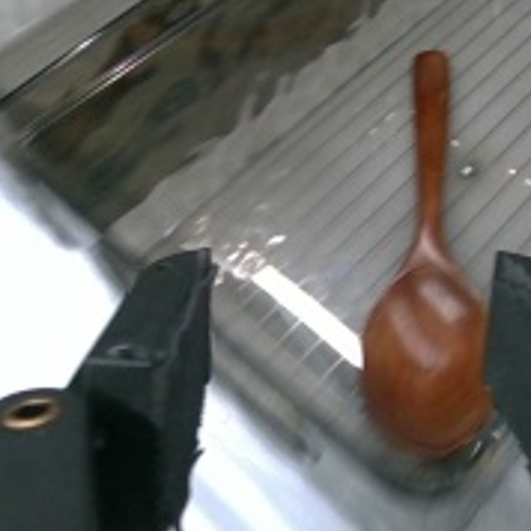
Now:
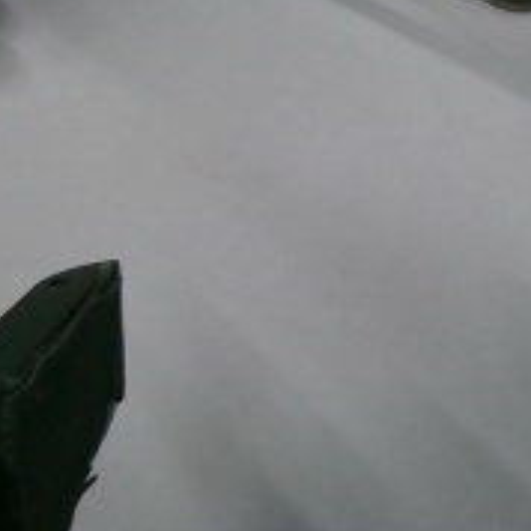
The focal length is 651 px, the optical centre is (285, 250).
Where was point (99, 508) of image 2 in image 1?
out of view
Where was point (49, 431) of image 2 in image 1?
on the gripper
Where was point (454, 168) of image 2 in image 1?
out of view
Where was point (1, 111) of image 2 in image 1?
out of view
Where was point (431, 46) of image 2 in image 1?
out of view
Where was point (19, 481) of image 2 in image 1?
on the gripper
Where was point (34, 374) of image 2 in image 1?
on the gripper
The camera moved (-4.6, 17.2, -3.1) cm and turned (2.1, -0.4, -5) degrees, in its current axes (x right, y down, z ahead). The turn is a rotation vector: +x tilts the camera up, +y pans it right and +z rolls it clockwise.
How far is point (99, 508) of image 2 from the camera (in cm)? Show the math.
In image 1: out of view, so can't triangulate
Estimated depth ≈ 12.1 cm
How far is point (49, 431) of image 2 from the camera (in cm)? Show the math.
In image 1: it moves with the camera, so can't triangulate
Estimated depth ≈ 6.7 cm
